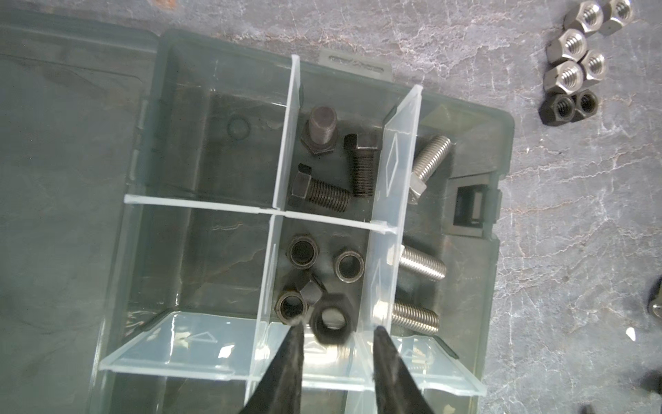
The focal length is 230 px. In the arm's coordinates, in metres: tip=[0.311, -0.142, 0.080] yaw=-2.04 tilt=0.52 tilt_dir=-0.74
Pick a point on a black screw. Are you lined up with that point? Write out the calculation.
Black screw: at (362, 144)
Going straight down, the gripper lands at: (322, 289)
Gap right in the picture: about 0.025 m
Gap up in the picture: about 0.089 m
Picture right, in the arm's axes = (cos(yaw), sin(yaw)) = (cos(-2.04), sin(-2.04)) = (-0.452, -0.892)
Picture up, in the arm's axes = (-sin(yaw), cos(yaw)) = (0.892, -0.452)
Move = gap right * picture right + gap up * picture up = 0.025 * (-0.452, -0.892) + 0.089 * (0.892, -0.452) = (0.068, -0.063) m
Goal = tip + move = (0.311, -0.142) + (0.068, -0.063) = (0.379, -0.205) m
Length of the move = sqrt(0.068^2 + (-0.063)^2) = 0.093 m
Lined up (within 0.02 m)? 0.093 >= 0.02, so no
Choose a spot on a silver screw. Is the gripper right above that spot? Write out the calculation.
Silver screw: at (435, 151)
Going straight down, the gripper lands at: (322, 289)
Gap right in the picture: about 0.080 m
Gap up in the picture: about 0.088 m
Picture right, in the arm's axes = (cos(yaw), sin(yaw)) = (cos(-2.04), sin(-2.04)) = (-0.452, -0.892)
Picture up, in the arm's axes = (-sin(yaw), cos(yaw)) = (0.892, -0.452)
Move = gap right * picture right + gap up * picture up = 0.080 * (-0.452, -0.892) + 0.088 * (0.892, -0.452) = (0.042, -0.111) m
Goal = tip + move = (0.311, -0.142) + (0.042, -0.111) = (0.353, -0.253) m
Length of the move = sqrt(0.042^2 + (-0.111)^2) = 0.119 m
Lined up (within 0.02 m)? 0.119 >= 0.02, so no
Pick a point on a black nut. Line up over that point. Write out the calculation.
Black nut: at (557, 108)
Going straight down, the gripper lands at: (322, 289)
Gap right in the picture: about 0.192 m
Gap up in the picture: about 0.127 m
Picture right, in the arm's axes = (cos(yaw), sin(yaw)) = (cos(-2.04), sin(-2.04)) = (-0.452, -0.892)
Picture up, in the arm's axes = (-sin(yaw), cos(yaw)) = (0.892, -0.452)
Move = gap right * picture right + gap up * picture up = 0.192 * (-0.452, -0.892) + 0.127 * (0.892, -0.452) = (0.027, -0.229) m
Goal = tip + move = (0.311, -0.142) + (0.027, -0.229) = (0.338, -0.371) m
Length of the move = sqrt(0.027^2 + (-0.229)^2) = 0.231 m
Lined up to begin with (within 0.02 m)? 0.231 >= 0.02, so no
